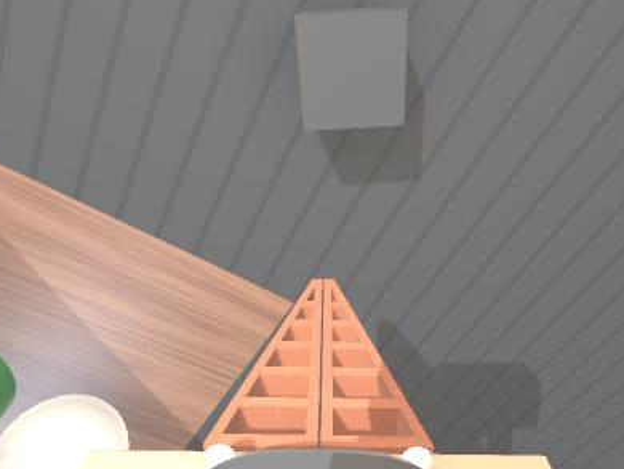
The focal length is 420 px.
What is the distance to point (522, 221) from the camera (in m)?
0.20

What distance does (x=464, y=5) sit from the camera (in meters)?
0.15

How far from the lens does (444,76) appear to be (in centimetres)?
16.6

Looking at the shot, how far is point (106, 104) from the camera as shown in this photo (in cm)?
17.6

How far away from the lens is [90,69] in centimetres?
16.9

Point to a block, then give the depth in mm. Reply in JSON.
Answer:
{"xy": [352, 68], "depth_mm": 136}

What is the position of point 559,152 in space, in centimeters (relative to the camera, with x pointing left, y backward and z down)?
(-11.3, -18.1, -3.8)

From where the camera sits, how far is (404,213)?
0.653 ft

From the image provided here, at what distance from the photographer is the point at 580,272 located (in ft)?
0.71

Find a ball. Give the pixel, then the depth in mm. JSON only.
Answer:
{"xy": [48, 463], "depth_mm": 216}

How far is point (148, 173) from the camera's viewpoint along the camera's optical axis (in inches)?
7.54
